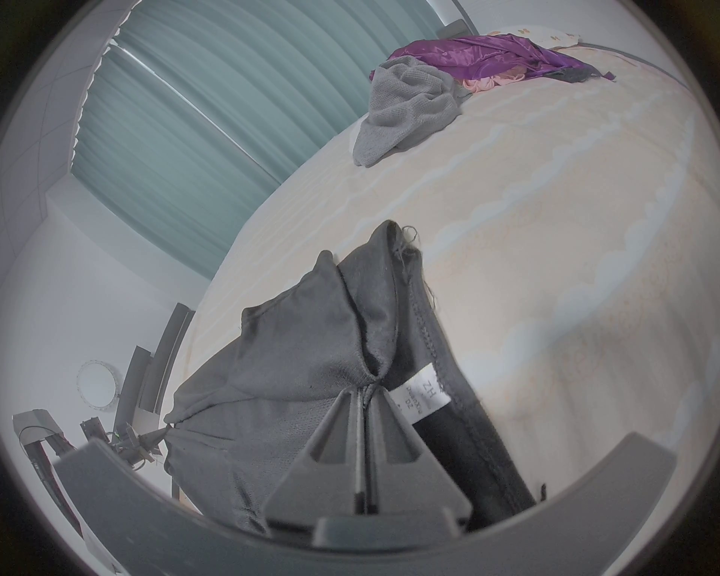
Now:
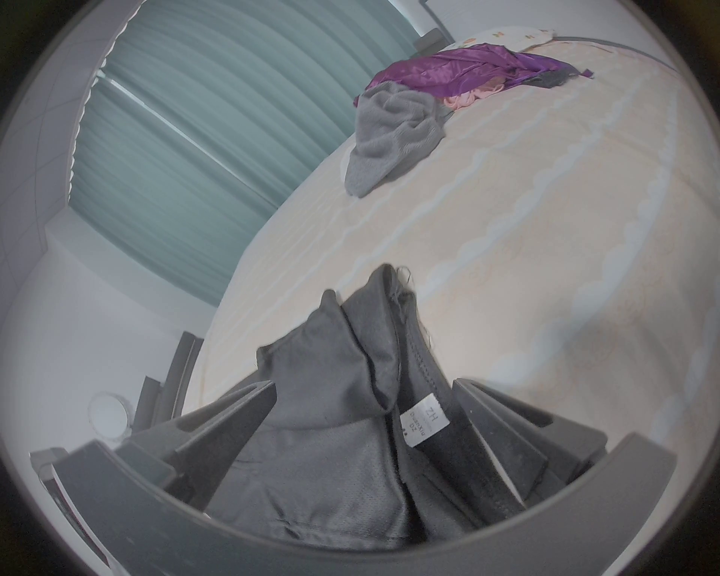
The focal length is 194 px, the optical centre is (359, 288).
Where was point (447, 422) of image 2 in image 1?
[447, 399]
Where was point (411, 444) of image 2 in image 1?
[405, 423]
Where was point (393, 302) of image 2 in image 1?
[396, 258]
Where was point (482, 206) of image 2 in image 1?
[498, 172]
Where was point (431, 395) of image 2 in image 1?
[430, 365]
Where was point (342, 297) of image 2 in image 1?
[339, 258]
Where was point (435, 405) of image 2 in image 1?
[433, 378]
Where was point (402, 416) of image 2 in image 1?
[397, 390]
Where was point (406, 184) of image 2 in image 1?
[417, 153]
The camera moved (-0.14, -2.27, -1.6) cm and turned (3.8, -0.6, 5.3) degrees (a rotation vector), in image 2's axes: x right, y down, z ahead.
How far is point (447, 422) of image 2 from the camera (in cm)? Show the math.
In image 1: (447, 399)
Lens distortion: too large to triangulate
Estimated depth ≈ 8.4 cm
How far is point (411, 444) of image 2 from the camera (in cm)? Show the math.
In image 1: (405, 423)
Lens distortion: too large to triangulate
Estimated depth ≈ 8.6 cm
